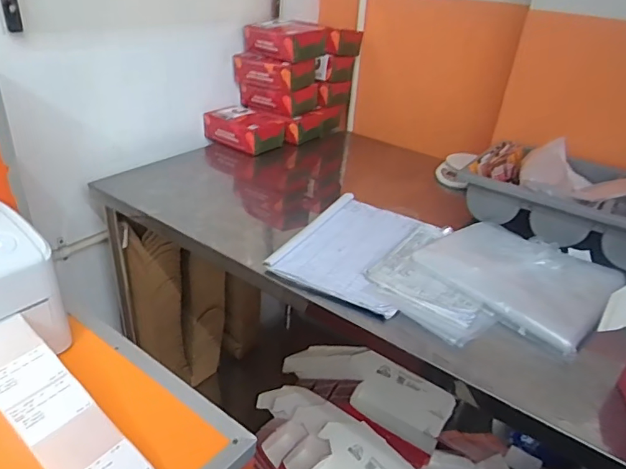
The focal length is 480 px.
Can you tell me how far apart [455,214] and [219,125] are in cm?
59.1

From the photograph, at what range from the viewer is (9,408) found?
15.93 inches

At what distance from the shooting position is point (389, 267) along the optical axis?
2.428 ft

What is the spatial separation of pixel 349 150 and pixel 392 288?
2.712 feet

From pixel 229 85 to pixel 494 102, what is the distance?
666mm

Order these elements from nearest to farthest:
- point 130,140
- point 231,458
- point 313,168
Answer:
1. point 231,458
2. point 130,140
3. point 313,168

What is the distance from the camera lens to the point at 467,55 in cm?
128.1

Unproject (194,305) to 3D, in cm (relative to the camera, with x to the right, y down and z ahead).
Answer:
(-32.0, 19.4, 127.6)

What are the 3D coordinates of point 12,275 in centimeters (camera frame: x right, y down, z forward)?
(-29.0, 4.0, 45.1)

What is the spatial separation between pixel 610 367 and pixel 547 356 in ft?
0.230

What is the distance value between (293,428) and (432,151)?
94.6 centimetres

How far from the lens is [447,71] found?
1381 millimetres

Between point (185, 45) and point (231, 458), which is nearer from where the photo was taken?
point (231, 458)

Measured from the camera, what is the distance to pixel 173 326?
3.906ft

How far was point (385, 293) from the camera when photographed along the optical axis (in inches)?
27.17

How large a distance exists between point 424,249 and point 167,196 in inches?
19.51

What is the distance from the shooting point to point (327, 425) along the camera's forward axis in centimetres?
120.1

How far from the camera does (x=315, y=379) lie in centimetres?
139.5

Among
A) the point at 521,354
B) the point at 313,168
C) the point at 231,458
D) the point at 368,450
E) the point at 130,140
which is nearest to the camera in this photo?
the point at 231,458

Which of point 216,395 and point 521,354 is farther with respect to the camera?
point 216,395

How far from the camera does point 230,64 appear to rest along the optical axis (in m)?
1.219

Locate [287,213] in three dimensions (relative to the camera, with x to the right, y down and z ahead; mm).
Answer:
(-74, -58, 1358)

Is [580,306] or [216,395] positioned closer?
[580,306]
